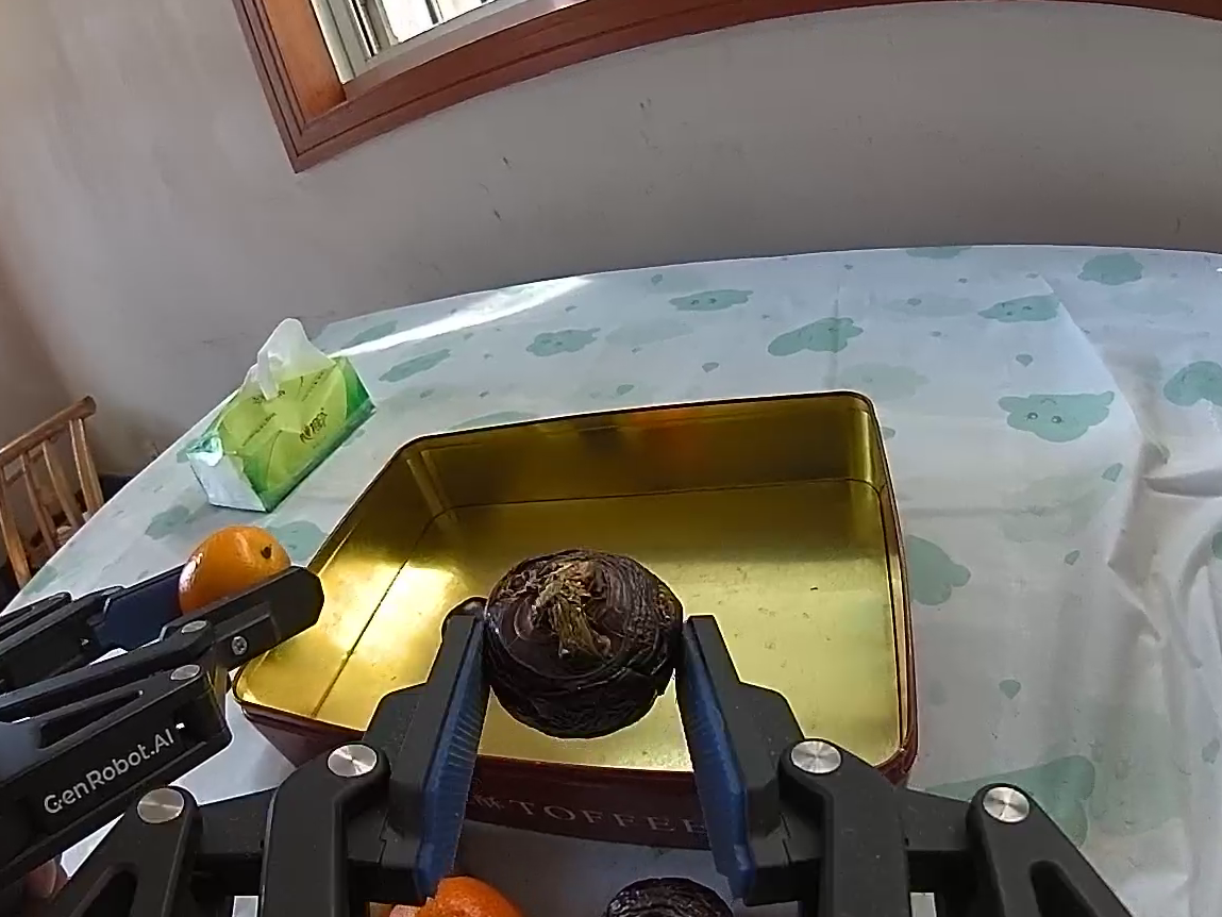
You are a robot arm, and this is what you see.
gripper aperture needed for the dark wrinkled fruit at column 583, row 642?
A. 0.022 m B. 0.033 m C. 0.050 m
B
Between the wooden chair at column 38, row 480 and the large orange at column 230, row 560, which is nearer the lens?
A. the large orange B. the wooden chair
A
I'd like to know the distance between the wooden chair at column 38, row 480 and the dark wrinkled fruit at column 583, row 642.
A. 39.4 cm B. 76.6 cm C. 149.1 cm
C
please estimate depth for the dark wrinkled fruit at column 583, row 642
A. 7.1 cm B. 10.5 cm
B
